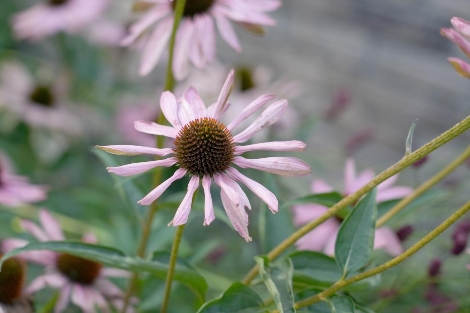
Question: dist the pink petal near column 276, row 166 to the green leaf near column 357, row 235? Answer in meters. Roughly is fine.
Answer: 0.06 meters

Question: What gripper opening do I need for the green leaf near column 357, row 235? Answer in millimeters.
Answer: 17 millimeters

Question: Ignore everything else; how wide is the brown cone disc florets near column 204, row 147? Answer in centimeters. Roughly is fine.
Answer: 3 centimeters

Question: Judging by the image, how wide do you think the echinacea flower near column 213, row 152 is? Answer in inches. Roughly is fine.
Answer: 4 inches

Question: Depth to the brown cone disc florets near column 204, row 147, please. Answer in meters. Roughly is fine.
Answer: 0.34 meters

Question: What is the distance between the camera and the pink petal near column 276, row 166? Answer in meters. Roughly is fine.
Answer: 0.32 meters

